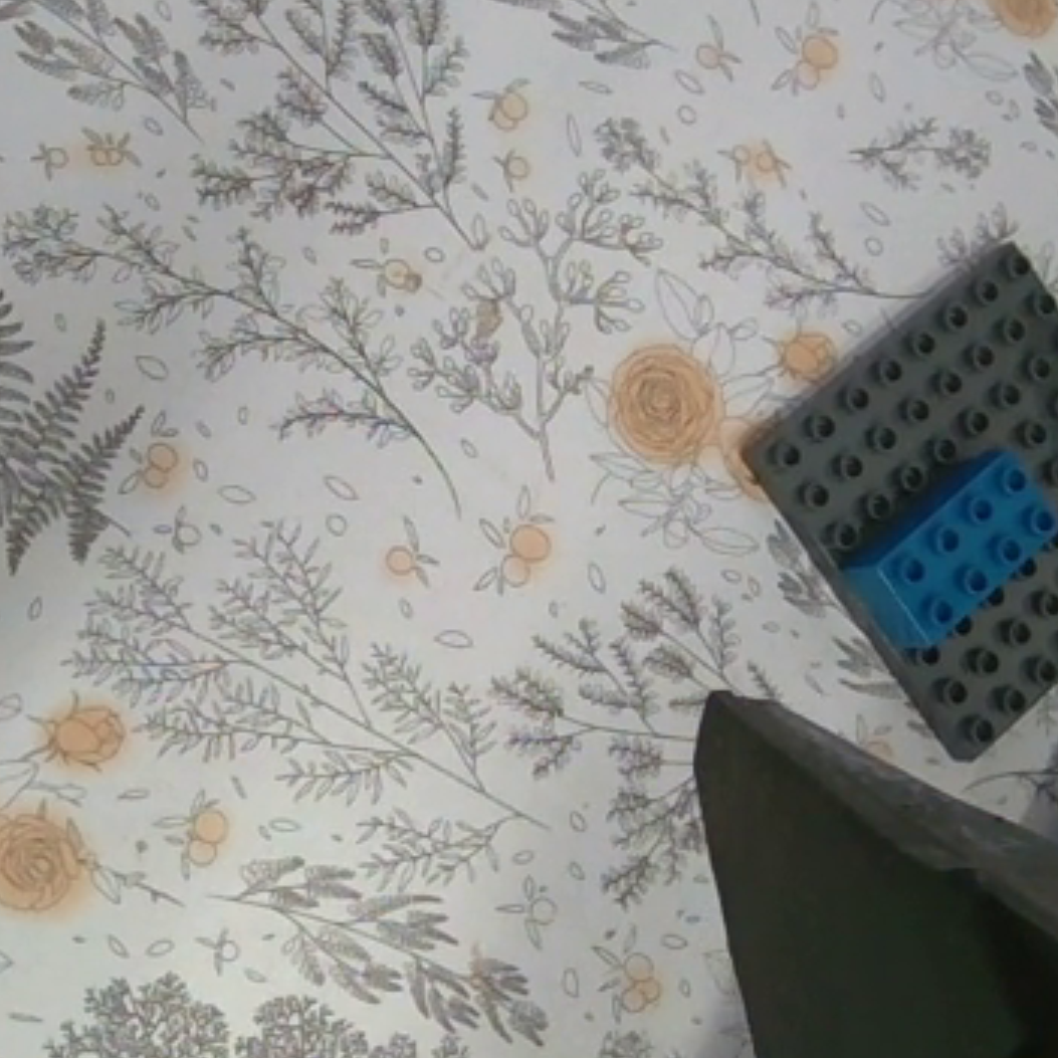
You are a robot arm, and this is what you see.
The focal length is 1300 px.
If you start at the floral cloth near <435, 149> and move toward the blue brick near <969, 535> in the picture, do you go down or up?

Down

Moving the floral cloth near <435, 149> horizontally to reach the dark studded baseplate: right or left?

Right

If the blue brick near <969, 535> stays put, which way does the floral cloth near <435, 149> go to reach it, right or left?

Right

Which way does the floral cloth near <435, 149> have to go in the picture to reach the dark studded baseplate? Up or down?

Down

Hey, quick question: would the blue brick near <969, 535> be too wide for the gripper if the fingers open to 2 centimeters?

Yes

